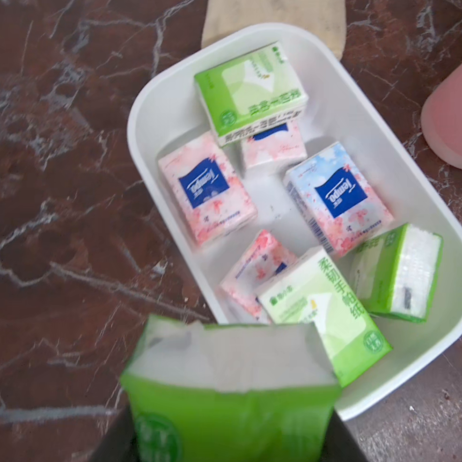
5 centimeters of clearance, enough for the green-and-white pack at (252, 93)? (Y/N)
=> N.
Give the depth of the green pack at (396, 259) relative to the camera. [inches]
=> Around 7.5 inches.
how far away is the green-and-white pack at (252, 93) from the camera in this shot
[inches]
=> Around 9.2 inches.
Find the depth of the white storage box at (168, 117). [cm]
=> Around 26.3 centimeters.
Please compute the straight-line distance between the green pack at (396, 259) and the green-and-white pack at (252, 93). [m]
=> Around 0.144 meters.
